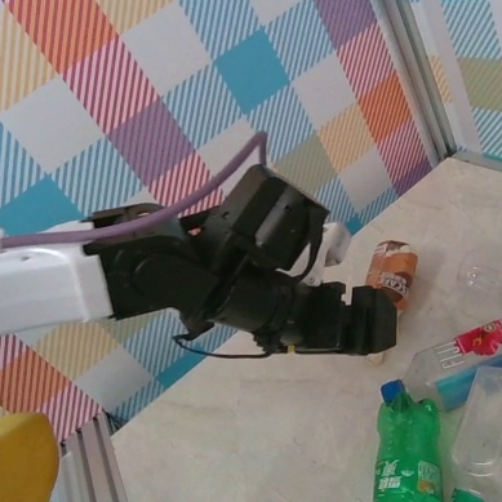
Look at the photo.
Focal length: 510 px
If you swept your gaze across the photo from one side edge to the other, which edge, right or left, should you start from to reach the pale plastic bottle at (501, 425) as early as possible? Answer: right
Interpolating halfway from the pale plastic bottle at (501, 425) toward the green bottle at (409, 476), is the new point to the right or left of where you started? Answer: left
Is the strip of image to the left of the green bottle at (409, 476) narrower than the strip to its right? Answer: no
